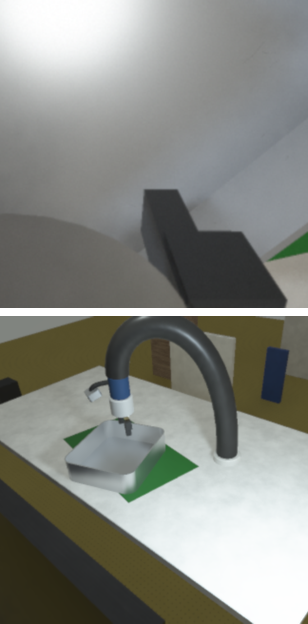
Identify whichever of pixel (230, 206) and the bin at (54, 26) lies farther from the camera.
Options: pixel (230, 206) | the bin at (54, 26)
pixel (230, 206)
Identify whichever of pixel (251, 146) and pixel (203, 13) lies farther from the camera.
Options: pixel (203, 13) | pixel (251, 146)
pixel (251, 146)
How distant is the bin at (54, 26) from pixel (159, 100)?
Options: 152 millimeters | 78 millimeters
78 millimeters
